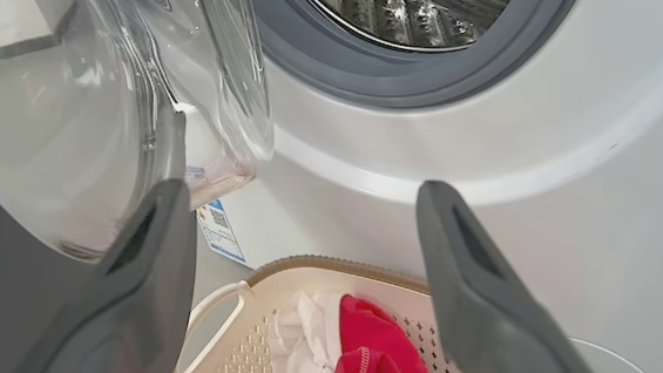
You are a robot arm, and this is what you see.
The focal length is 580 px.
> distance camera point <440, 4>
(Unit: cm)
72.1 centimetres
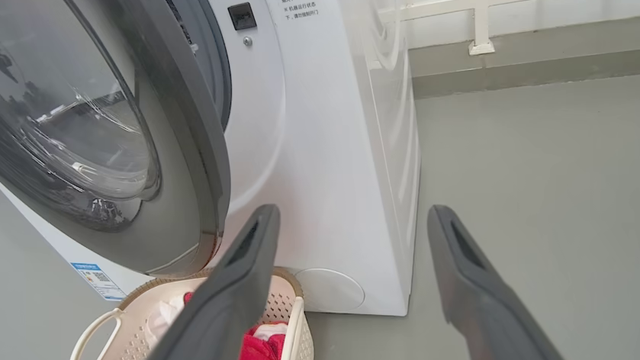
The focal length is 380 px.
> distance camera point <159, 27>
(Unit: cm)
22.4 centimetres
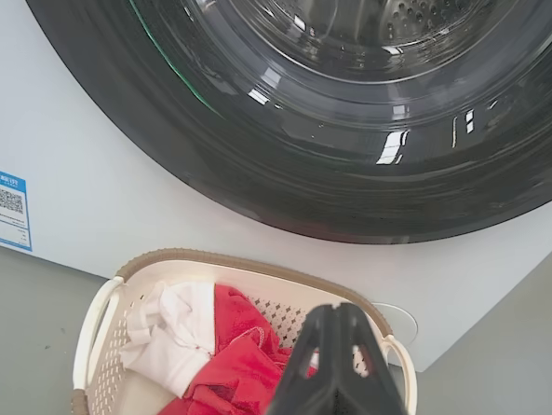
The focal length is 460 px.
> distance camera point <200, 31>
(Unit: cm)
36.3 centimetres
